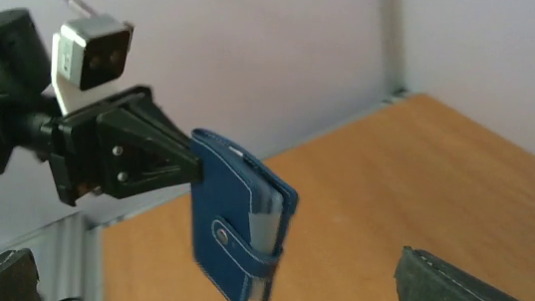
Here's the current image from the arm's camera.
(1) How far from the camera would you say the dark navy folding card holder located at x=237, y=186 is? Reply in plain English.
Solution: Estimated at 22.2 cm.
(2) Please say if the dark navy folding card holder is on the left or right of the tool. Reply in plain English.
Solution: From what I can see, right.
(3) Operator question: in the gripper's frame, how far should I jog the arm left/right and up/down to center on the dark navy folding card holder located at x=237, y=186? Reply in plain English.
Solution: Move the gripper 1.2 cm right and 5.3 cm down.
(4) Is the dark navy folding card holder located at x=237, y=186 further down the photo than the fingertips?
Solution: No.
